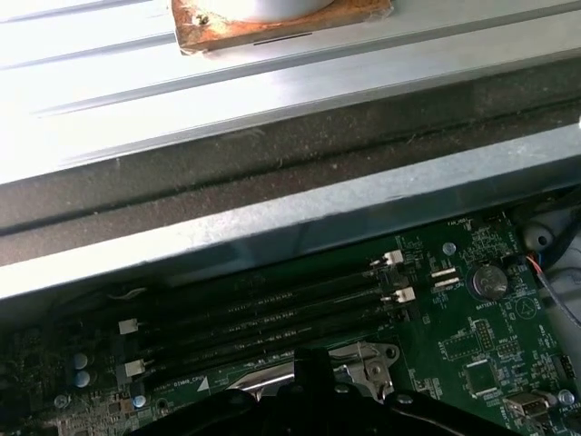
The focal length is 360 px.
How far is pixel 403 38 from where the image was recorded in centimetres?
26.4

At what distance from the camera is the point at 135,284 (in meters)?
0.175

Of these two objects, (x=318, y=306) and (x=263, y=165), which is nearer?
(x=263, y=165)

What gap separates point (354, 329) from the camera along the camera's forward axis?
19.8 centimetres

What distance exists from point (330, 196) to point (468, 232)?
0.183m

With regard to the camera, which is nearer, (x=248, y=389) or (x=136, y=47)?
(x=248, y=389)

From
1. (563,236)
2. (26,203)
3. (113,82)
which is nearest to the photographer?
(26,203)

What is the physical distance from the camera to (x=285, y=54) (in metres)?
0.257

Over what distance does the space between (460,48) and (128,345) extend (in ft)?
0.962

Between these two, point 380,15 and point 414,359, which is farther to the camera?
point 380,15

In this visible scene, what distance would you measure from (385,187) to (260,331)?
0.152m

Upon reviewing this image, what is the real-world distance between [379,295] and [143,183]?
0.167 metres

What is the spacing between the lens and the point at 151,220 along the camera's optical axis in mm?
59

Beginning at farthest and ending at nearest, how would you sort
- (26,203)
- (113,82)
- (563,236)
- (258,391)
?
(113,82) > (563,236) > (258,391) > (26,203)

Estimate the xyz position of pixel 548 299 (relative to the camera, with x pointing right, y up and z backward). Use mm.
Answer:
(161, -48, -222)

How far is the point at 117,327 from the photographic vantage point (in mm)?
195

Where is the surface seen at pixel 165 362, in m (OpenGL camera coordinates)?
(-0.066, -0.074, -0.189)

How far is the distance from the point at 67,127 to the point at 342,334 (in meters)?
0.224

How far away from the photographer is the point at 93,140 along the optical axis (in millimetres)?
240

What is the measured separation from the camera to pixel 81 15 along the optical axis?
261 mm

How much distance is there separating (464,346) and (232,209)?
19.0 centimetres

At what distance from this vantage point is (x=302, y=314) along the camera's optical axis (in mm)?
198

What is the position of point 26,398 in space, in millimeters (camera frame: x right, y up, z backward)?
(-138, -92, -186)
